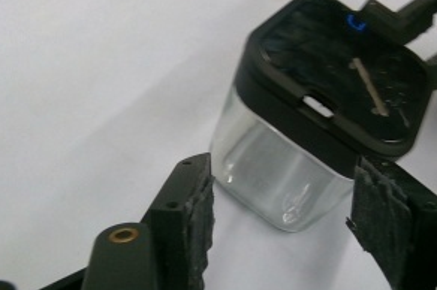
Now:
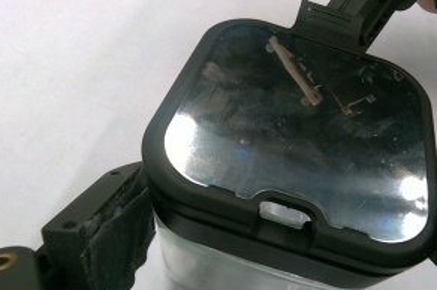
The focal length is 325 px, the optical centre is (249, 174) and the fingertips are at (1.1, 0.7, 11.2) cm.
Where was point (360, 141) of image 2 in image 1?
[379, 86]
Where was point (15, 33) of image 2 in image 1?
out of view
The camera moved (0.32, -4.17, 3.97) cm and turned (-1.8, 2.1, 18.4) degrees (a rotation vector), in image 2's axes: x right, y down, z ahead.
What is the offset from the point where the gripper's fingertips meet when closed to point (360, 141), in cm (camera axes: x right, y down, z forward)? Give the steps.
Same point in image 1: (379, 86)
Lens distortion: small
With the camera's turn undone = (379, 86) rotated by (1.8, -2.1, -18.4) degrees = (331, 41)
Parallax in y = 41 - 141 = -100 px
Pixels from centre = 41 - 174 = -133 px
Depth = (focal length × move down - pixels from centre × move ahead) / parallax = (325 × (-4.17) - (-133) × 3.97) / (-100) = (-1355.25 - (-528.01)) / (-100) = -827.24 / (-100) = 8.3 cm
Right of the camera = (x - centre x) × depth / focal length = (360 - 249) × 8.3 / 325 = 2.8 cm
Down from the camera = (y - centre y) × depth / focal length = (141 - 174) × 8.3 / 325 = -0.8 cm
Offset = (right, down, depth) - fingertips = (2.8, -0.8, 8.3) - (1.1, 0.7, 11.2) = (1.7, -1.5, -2.9) cm
Would the fingertips close on that exact spot? no
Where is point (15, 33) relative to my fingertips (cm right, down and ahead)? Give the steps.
Same point in image 1: out of view, so can't triangulate
Depth ≈ 21.1 cm
Right of the camera ≈ -15.4 cm
Down from the camera ≈ -9.3 cm
Offset = (right, down, depth) - fingertips = (-15.4, -9.3, 21.1) - (1.1, 0.7, 11.2) = (-16.5, -10.0, 9.9) cm
Would the fingertips close on that exact spot? no
